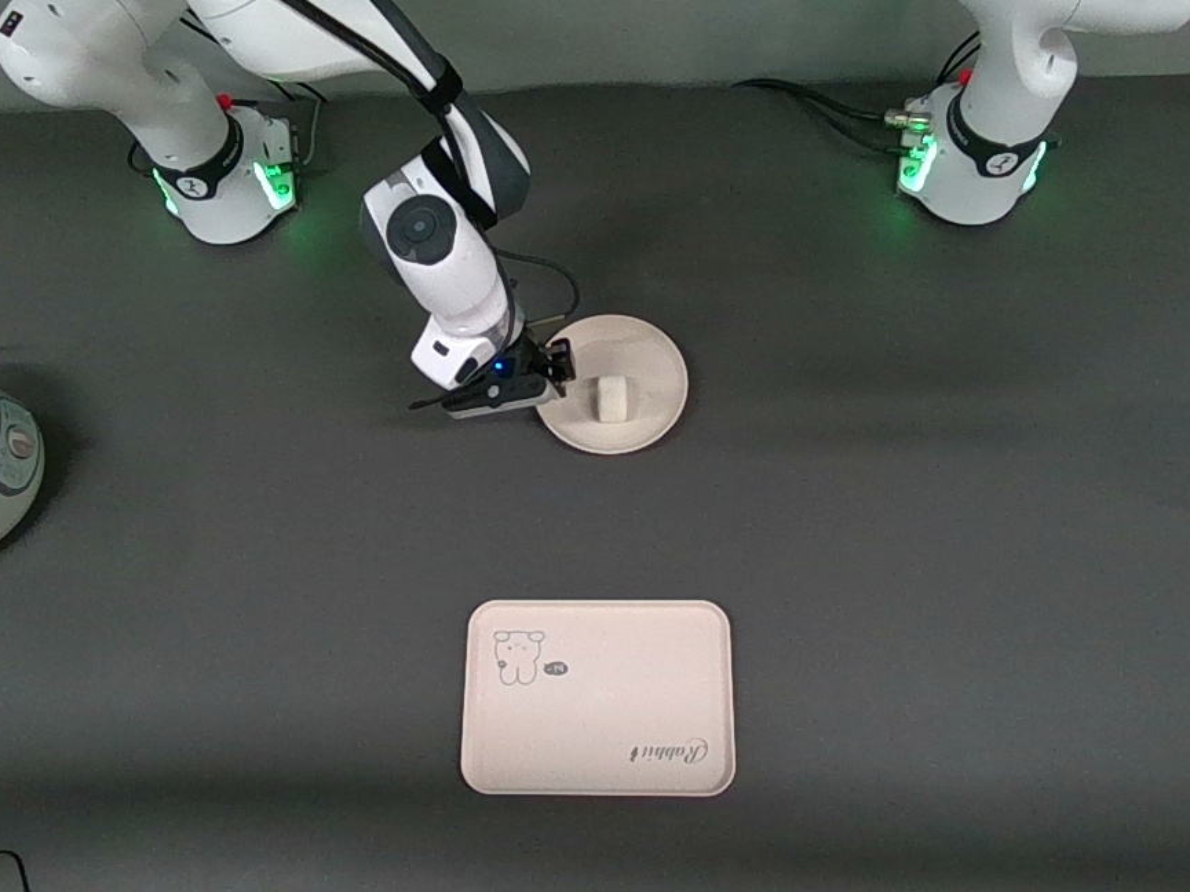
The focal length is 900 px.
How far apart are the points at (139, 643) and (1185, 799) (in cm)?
118.5
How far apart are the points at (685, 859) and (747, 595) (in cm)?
30.2
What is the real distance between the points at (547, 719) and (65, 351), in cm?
82.3
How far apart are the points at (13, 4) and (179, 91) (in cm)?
18.6
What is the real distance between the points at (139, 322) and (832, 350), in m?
0.93
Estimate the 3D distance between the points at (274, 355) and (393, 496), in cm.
26.9
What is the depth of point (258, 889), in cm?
97.1
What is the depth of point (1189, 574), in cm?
104.3
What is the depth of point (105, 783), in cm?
101.6
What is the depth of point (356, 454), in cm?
114.7
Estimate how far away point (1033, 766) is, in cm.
97.7
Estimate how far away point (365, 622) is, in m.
1.07
